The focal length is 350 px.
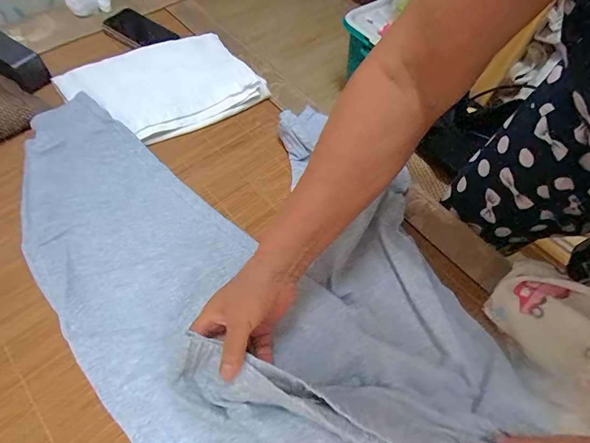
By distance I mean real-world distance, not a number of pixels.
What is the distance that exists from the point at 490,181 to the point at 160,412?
1.727ft

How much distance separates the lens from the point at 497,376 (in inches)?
15.63

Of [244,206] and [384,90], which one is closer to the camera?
[384,90]

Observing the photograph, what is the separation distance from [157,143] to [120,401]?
14.34 inches

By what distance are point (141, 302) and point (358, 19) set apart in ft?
3.474

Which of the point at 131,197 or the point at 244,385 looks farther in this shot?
the point at 131,197

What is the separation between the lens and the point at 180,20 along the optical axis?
30.67 inches

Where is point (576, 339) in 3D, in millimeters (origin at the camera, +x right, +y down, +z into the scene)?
(310, 129, 381)

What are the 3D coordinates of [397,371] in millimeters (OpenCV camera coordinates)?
(112, 165, 381)

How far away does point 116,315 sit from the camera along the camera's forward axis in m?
0.419

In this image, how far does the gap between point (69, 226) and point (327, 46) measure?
153.7 cm

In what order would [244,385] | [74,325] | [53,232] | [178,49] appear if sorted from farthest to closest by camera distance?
1. [178,49]
2. [53,232]
3. [74,325]
4. [244,385]

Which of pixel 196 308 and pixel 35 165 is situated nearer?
pixel 196 308

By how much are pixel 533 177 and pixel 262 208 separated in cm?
37.2

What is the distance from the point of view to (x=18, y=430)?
359mm

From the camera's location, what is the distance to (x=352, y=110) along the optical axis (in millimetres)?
301

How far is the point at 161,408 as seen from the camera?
1.227 ft

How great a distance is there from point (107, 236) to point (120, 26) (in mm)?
470

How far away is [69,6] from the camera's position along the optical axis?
2.267ft

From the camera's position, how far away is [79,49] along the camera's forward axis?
666mm

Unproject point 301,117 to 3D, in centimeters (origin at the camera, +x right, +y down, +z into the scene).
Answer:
(1.2, -18.0, 59.9)

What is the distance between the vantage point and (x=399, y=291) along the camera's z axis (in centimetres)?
46.2

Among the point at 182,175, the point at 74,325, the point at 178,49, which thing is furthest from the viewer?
the point at 178,49
